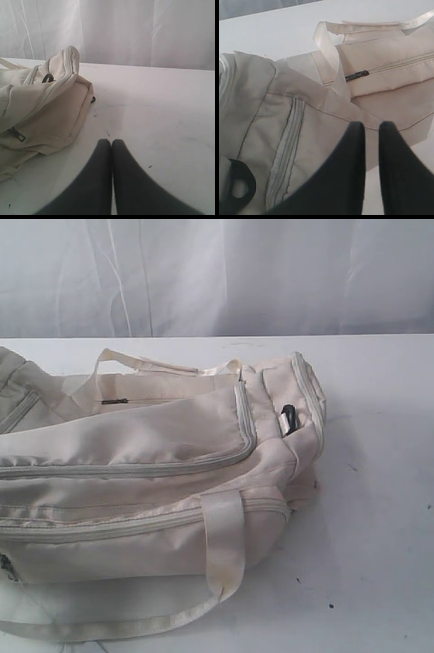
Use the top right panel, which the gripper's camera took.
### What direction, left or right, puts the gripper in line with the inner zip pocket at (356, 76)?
left

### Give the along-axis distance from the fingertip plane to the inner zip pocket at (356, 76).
0.304 meters

